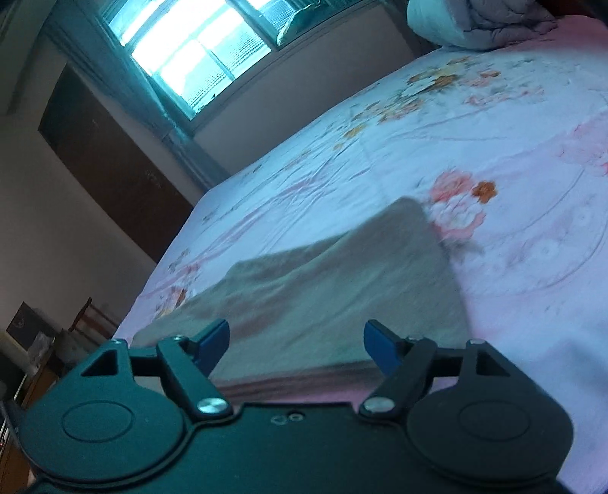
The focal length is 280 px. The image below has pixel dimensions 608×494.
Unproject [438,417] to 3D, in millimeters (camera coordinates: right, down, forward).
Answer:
(30, 34, 50)

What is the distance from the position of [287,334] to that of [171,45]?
7.224 ft

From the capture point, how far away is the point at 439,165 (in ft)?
1.03

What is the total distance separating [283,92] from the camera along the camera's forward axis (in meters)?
1.54

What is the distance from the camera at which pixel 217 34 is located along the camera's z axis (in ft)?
4.63

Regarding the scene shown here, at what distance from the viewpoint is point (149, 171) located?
6.326 ft

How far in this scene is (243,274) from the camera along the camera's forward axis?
1.375ft

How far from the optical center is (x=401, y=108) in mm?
549

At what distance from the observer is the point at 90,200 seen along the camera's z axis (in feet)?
6.99

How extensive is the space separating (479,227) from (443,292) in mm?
88

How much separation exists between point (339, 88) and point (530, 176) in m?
1.60

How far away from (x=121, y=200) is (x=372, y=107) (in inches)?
89.13

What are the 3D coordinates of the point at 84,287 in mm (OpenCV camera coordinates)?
(-1805, 231, 1867)

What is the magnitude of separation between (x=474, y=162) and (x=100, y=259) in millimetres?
2698

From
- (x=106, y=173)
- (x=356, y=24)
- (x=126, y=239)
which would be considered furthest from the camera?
(x=126, y=239)

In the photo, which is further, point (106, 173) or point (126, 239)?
point (126, 239)

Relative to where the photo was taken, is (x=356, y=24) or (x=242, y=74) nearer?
(x=356, y=24)

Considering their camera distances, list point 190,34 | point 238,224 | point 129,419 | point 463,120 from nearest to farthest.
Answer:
point 129,419 → point 463,120 → point 238,224 → point 190,34

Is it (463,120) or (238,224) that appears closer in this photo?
(463,120)

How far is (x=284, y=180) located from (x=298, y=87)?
1167 millimetres

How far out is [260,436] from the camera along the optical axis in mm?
48

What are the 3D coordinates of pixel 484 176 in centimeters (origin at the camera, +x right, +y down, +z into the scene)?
(19.8, -9.0, 24.6)

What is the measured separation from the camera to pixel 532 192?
0.617 ft
